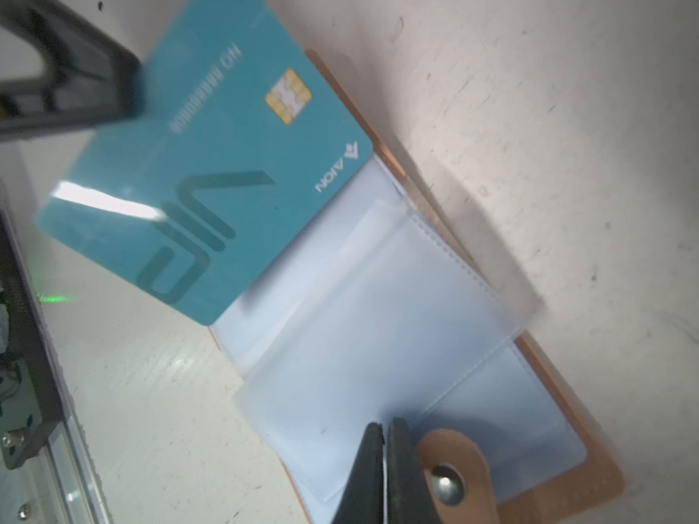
Quick one: depth of the point at 315,270? Tell me briefly.
About 10.6 cm from the camera.

Let me know the depth of the point at 524,476. Answer in a sentence.
Its depth is about 7.7 cm.

The point at 502,506 — depth? Answer in a sentence.
Its depth is about 7.9 cm.

Please identify which of the point at 581,249 and the point at 196,256 is nearest the camera. Tell me briefly.
Going with the point at 581,249.

which is nearer, the point at 212,399 or the point at 478,249
Tell me briefly.
Closer: the point at 478,249

